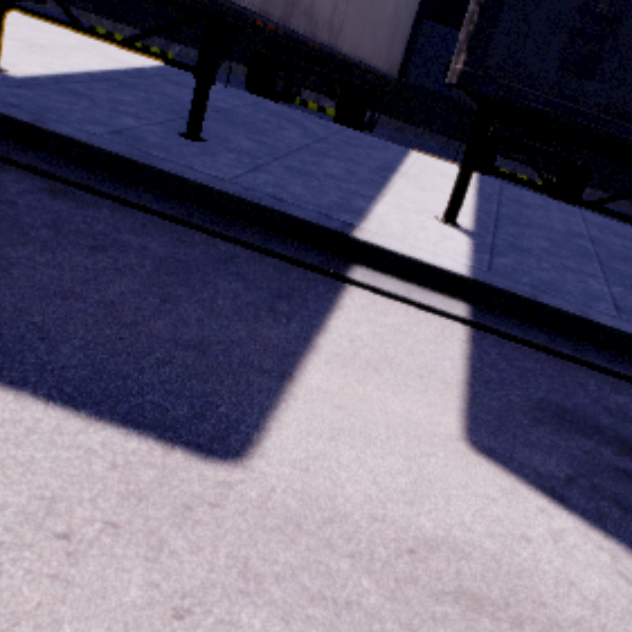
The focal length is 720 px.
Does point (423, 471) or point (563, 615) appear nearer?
point (563, 615)

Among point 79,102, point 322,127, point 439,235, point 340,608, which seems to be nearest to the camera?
point 340,608

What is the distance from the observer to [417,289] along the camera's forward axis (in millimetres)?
6075

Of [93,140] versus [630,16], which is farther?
[93,140]

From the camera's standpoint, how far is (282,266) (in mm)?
5926

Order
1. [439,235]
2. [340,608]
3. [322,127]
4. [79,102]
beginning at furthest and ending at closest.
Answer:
1. [322,127]
2. [79,102]
3. [439,235]
4. [340,608]

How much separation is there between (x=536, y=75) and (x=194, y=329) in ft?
8.07

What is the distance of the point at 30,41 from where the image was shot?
33.3ft

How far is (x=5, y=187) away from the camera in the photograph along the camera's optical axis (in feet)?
19.4

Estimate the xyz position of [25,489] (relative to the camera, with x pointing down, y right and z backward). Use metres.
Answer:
(0.70, -1.13, -2.96)

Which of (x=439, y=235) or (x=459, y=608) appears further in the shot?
(x=439, y=235)

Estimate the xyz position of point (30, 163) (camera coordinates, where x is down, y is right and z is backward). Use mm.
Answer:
(-1225, -2295, -6359)

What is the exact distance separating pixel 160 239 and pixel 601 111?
3.38 metres

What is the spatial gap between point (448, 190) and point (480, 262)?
2.80m

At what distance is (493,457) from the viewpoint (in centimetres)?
402

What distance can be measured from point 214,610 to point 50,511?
2.54 feet

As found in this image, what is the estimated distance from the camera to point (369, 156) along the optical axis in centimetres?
971

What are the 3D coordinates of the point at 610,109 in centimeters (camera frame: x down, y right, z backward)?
(-110, 159, -379)

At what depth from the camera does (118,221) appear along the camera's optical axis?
5876 mm

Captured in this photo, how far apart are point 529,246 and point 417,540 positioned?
17.0ft

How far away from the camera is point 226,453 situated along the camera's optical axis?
3471 millimetres

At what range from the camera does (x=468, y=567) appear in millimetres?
3103

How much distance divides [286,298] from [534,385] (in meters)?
1.92
